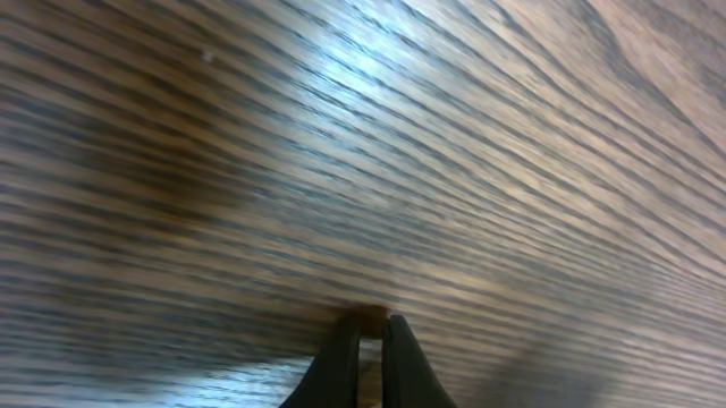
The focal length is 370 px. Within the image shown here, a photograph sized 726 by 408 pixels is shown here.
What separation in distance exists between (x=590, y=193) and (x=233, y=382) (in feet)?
0.373

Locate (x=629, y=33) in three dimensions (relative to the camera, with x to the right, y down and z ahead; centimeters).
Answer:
(7.2, -4.7, 9.9)

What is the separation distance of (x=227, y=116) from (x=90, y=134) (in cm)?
2.4

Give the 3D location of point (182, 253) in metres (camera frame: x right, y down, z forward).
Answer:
(-0.039, 0.010, 0.078)

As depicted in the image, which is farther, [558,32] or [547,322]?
[547,322]

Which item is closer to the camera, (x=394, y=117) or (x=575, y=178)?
(x=394, y=117)

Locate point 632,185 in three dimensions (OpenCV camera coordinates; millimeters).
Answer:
(85, -6, 116)

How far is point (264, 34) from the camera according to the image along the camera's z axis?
7.1 centimetres

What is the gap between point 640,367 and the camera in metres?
0.148

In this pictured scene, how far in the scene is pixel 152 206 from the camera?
73 millimetres

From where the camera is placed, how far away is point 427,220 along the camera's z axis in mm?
95

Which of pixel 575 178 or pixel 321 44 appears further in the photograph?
pixel 575 178

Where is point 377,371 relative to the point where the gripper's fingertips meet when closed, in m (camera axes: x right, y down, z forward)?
(0.004, 0.013, 0.009)

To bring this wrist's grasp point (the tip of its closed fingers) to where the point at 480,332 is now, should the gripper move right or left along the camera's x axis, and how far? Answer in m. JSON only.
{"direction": "right", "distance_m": 0.036}

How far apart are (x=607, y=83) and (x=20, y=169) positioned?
0.137m

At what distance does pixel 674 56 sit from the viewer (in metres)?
0.107

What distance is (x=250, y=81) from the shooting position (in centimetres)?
7.3

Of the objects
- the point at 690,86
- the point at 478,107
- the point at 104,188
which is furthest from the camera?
the point at 690,86

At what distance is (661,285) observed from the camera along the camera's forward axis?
0.137 meters

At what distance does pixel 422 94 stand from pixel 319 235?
40 mm

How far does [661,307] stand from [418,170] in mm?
124

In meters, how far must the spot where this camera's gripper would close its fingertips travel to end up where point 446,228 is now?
0.036

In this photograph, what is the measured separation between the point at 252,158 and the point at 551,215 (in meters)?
0.086

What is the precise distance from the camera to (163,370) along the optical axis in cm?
8.3

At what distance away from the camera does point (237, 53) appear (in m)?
0.070

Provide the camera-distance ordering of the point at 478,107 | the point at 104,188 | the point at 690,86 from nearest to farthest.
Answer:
the point at 104,188 → the point at 478,107 → the point at 690,86

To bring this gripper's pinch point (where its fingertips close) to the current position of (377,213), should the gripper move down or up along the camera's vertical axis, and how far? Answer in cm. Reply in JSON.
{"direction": "up", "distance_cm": 3.2}
